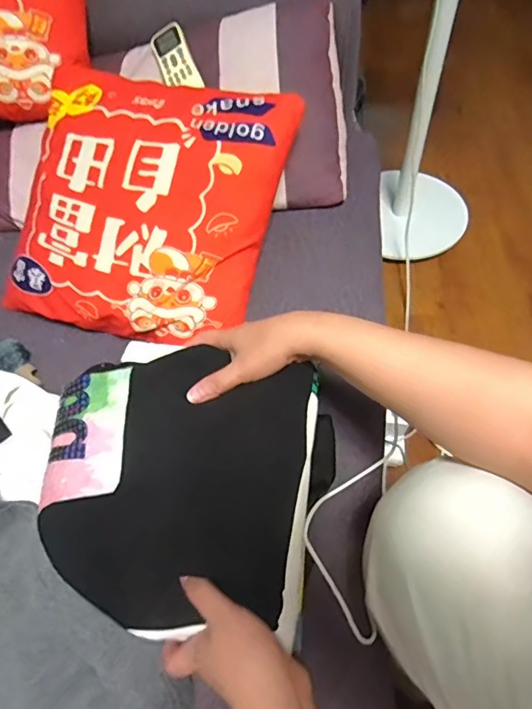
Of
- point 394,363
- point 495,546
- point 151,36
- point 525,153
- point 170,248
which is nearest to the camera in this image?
point 495,546

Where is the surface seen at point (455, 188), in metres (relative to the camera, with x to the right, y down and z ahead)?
(0.519, -0.455, 1.328)

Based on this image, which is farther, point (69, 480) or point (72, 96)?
point (72, 96)

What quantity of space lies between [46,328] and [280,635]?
50.3 centimetres

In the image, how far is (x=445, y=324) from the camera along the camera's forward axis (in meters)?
1.16

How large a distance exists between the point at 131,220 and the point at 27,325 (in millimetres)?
230

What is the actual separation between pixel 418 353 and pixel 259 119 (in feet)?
1.15

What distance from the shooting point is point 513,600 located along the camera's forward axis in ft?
1.14

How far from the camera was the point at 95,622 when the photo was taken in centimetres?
38.4

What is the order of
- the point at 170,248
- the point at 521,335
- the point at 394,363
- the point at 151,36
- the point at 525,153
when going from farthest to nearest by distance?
1. the point at 525,153
2. the point at 521,335
3. the point at 151,36
4. the point at 170,248
5. the point at 394,363

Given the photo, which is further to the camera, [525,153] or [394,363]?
[525,153]

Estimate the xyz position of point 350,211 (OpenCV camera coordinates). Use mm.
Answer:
(122, -207, 701)

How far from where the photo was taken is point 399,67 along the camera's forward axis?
1.58 m

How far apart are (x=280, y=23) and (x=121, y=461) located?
2.123 feet

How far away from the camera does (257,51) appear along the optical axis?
0.69 m

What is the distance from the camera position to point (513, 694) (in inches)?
13.10

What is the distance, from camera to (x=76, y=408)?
478mm

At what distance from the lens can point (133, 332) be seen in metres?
0.63

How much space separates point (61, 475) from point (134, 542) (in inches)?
4.02

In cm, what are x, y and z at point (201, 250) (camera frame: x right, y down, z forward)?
(-7.8, -12.6, 58.9)

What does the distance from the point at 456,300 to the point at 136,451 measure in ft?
3.12

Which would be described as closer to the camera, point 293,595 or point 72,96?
point 293,595

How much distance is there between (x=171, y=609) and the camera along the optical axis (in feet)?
1.27
